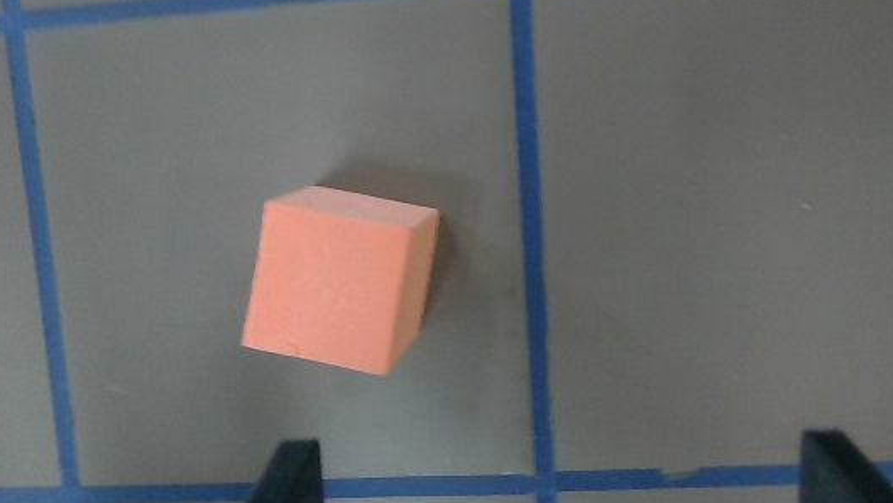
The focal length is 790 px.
Q1. how much do we shift the wrist sideways to center the fingers on the orange block at (345, 258)
Use mm.
A1. 73 left

Q2. By how much should the gripper move forward to bring its tips level with the orange block at (345, 258), in mm? Digits only.
A2. 148

